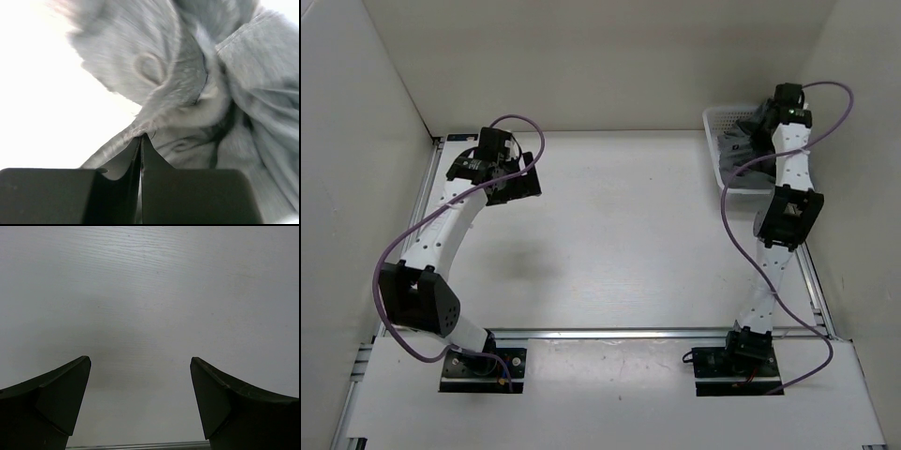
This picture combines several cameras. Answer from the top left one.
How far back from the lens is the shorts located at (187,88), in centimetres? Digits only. 19.0
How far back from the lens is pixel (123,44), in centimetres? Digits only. 25.3
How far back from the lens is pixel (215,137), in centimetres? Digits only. 19.6
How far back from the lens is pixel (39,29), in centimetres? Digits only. 29.7
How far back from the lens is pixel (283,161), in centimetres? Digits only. 16.1
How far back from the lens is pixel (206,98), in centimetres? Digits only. 18.7
